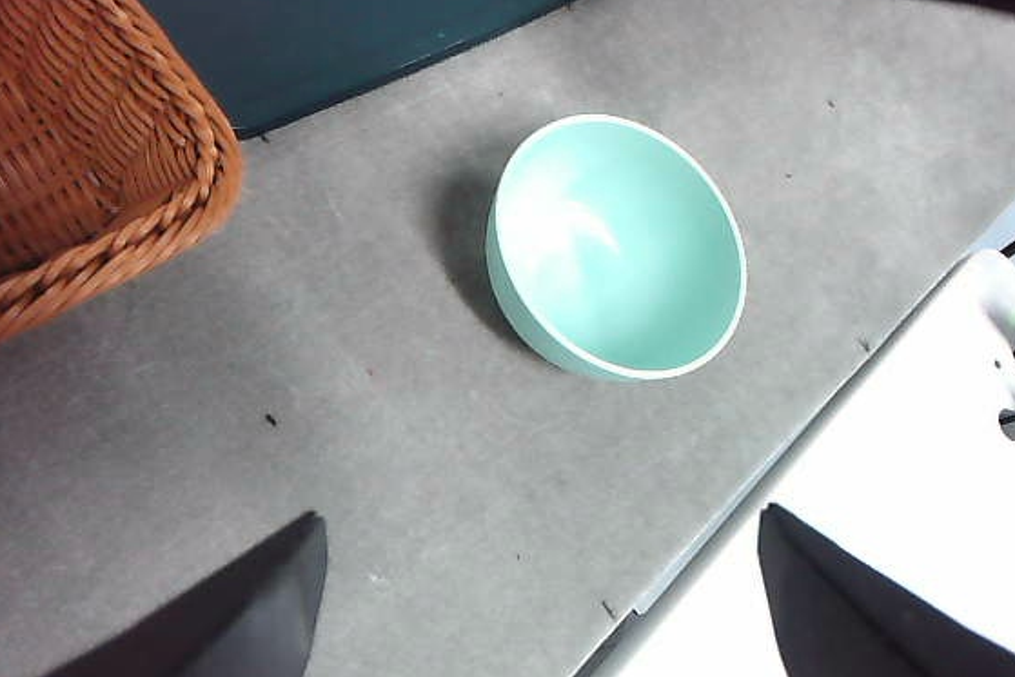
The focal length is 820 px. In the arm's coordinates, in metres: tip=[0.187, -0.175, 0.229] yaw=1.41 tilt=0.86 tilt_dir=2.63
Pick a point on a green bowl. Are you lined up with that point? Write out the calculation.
Green bowl: at (614, 242)
Where the gripper would land if lowered vertically: (337, 642)
Error right in the picture: about 0.117 m
Error up in the picture: about 0.189 m
Picture right, in the arm's axes = (cos(yaw), sin(yaw)) = (cos(1.41), sin(1.41)) = (0.160, 0.987)
Picture up, in the arm's axes = (-sin(yaw), cos(yaw)) = (-0.987, 0.160)
Move = error right * picture right + error up * picture up = 0.117 * (0.160, 0.987) + 0.189 * (-0.987, 0.160) = (-0.168, 0.146) m
New position = tip + move = (0.187, -0.175) + (-0.168, 0.146) = (0.019, -0.029) m
Distance to move = sqrt((-0.168)^2 + 0.146^2) = 0.223 m
Lined up (within 0.02 m)? 0.223 >= 0.02, so no
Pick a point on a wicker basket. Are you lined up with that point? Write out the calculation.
Wicker basket: at (98, 158)
Where the gripper would land if lowered vertically: (337, 642)
Error right in the picture: about -0.106 m
Error up in the picture: about 0.163 m
Picture right, in the arm's axes = (cos(yaw), sin(yaw)) = (cos(1.41), sin(1.41)) = (0.160, 0.987)
Picture up, in the arm's axes = (-sin(yaw), cos(yaw)) = (-0.987, 0.160)
Move = error right * picture right + error up * picture up = -0.106 * (0.160, 0.987) + 0.163 * (-0.987, 0.160) = (-0.178, -0.079) m
New position = tip + move = (0.187, -0.175) + (-0.178, -0.079) = (0.009, -0.254) m
Distance to move = sqrt((-0.178)^2 + (-0.079)^2) = 0.195 m
Lined up (within 0.02 m)? 0.195 >= 0.02, so no
